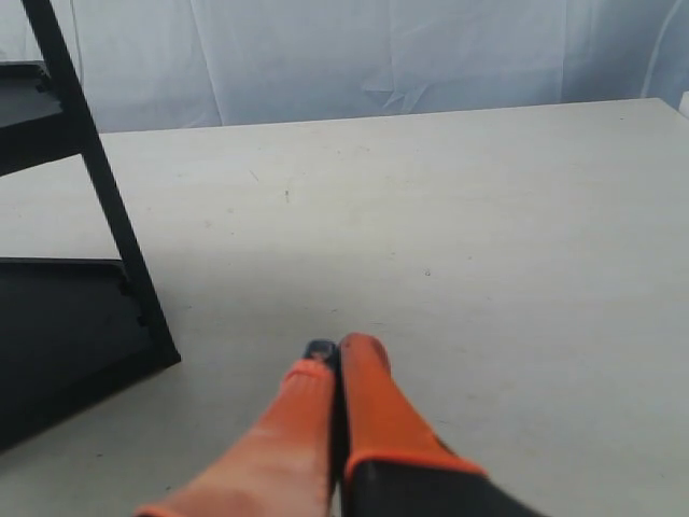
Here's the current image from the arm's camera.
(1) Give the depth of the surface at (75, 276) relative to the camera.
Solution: 17.0in
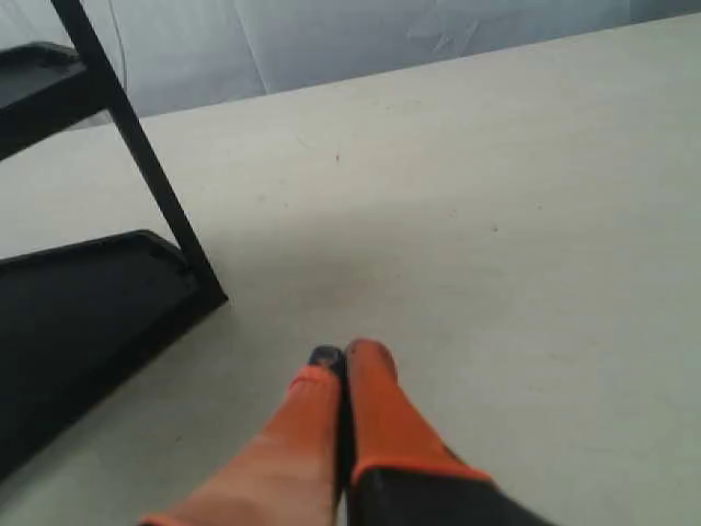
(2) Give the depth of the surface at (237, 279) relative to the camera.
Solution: 15.8in
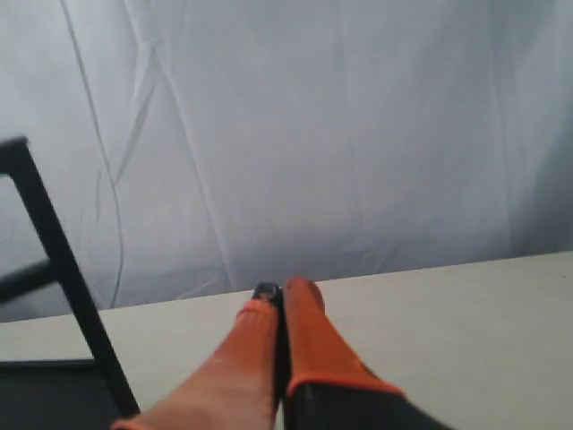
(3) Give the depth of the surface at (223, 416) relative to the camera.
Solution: 2.4in
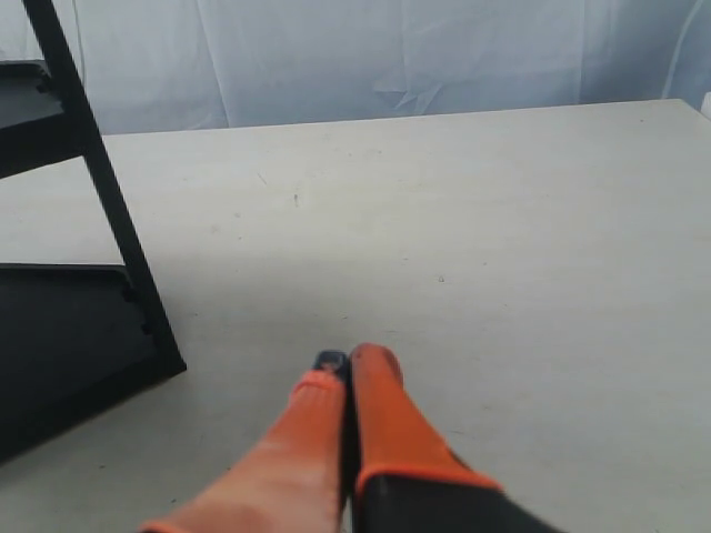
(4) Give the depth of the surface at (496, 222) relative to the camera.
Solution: 18.2in
